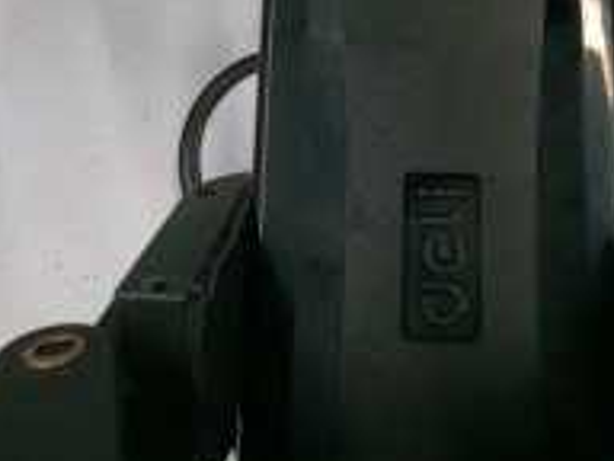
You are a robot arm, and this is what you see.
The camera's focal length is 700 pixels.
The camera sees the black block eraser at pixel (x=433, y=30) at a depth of 8 centimetres.
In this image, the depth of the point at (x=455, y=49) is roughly 8 centimetres.
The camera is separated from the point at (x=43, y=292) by 12 centimetres.
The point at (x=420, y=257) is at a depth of 8 centimetres.
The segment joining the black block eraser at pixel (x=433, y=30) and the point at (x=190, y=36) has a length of 6 centimetres.
